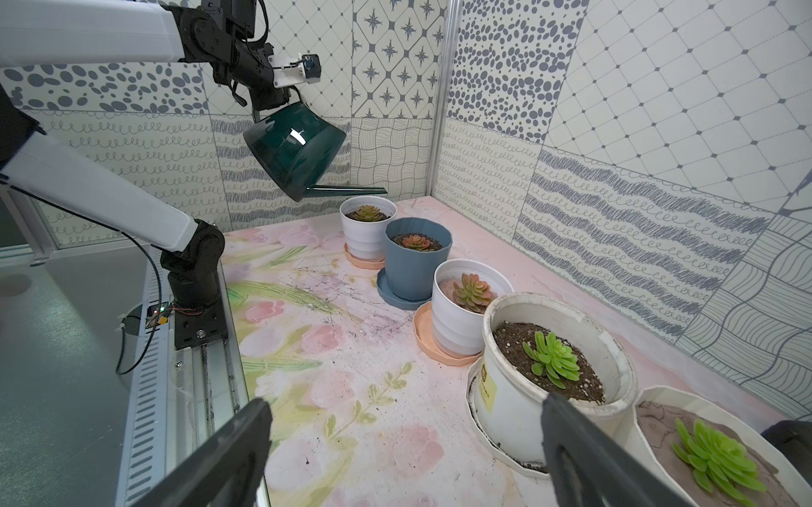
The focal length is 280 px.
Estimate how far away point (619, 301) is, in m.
0.653
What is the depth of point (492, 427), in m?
0.367
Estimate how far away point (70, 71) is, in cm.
51.5
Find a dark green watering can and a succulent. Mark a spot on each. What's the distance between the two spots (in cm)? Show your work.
Dark green watering can: pixel (292, 145), depth ≈ 54.6 cm
Succulent: pixel (716, 457), depth ≈ 26.2 cm
Difference across the image ≈ 61.9 cm
Depth difference = 54.6 - 26.2 = 28.4 cm
Total distance = √(difference across the image² + depth difference²) = √(61.9² + 28.4²) = 68.1 cm
